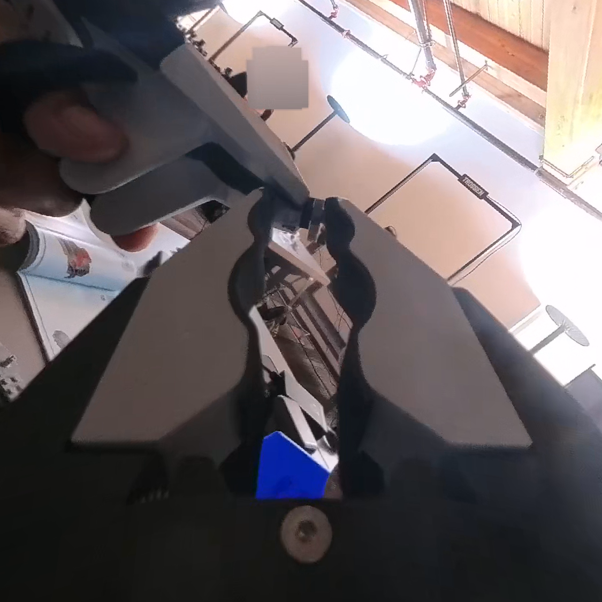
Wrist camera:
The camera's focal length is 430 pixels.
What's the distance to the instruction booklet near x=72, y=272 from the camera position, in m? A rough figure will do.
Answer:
about 0.45 metres
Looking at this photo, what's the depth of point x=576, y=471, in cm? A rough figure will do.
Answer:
about 7 centimetres
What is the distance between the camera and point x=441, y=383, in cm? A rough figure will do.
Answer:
about 8 centimetres
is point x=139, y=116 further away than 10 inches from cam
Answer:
no
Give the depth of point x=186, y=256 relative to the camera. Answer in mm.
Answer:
about 101 millimetres
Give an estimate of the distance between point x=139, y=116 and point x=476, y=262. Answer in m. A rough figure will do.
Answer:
about 3.06 metres
